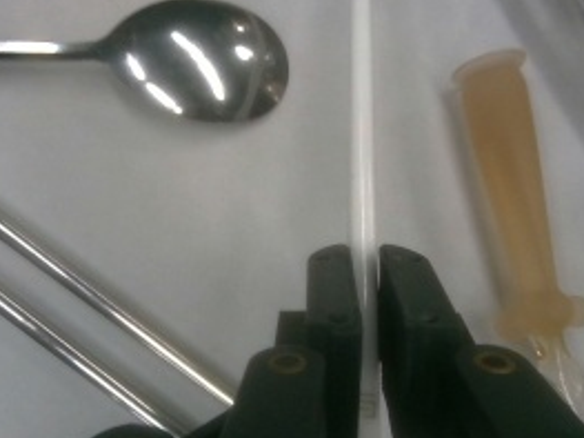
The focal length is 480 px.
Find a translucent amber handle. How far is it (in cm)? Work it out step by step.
Pixel: (538, 312)
Endpoints: (475, 60), (550, 336)
Apparent size = √((550 − 475)² + (336 − 60)²) = 286 px
Real size ≈ 8.2 cm
Depth = focal length × real size / apparent size = 480 × 8.2 / 286 = 13.8 cm
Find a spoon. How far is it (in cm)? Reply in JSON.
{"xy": [192, 50], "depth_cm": 14.0}
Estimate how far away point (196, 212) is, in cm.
14.6
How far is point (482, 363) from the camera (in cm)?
7.2
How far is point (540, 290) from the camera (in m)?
0.13
